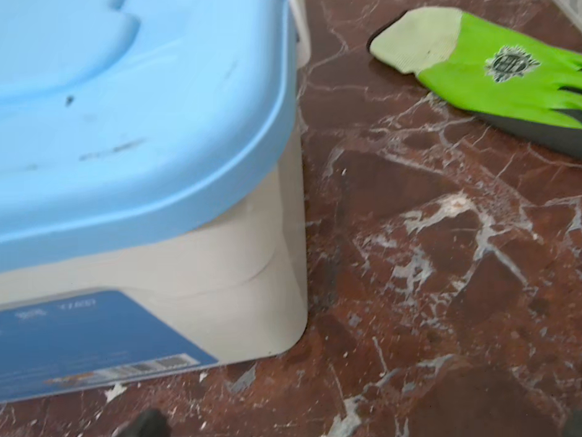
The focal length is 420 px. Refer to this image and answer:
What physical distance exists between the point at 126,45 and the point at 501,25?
14.68 inches

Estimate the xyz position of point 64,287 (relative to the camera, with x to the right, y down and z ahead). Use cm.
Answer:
(-7.6, 2.1, 16.1)

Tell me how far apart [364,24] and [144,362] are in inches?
13.71

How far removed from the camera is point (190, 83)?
113 mm

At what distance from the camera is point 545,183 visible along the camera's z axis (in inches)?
10.67

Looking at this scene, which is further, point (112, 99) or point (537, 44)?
point (537, 44)

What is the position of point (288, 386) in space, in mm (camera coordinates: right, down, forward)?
(1, 88, 246)

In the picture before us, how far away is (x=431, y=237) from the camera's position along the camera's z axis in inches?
10.69

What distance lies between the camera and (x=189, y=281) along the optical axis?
0.162 meters

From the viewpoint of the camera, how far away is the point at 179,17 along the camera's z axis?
0.134m

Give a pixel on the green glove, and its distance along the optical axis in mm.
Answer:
(521,78), 302 mm

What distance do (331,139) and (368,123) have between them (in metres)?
0.033

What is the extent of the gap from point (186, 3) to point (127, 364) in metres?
0.168

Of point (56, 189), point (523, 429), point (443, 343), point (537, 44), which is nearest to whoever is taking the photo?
point (56, 189)

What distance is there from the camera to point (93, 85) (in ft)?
0.401

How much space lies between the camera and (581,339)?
0.708 feet

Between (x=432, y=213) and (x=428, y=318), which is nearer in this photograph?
(x=428, y=318)

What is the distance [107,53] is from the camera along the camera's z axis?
0.128 meters
